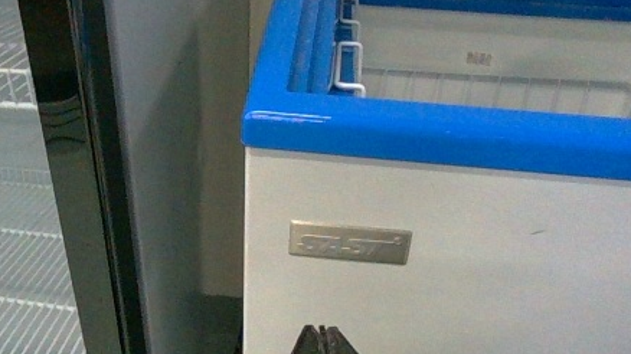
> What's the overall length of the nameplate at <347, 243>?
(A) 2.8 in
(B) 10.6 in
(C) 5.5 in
A
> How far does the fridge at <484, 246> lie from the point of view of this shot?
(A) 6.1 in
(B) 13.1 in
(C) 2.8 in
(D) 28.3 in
B
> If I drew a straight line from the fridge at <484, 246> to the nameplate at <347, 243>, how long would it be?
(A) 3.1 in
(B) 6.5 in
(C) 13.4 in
A
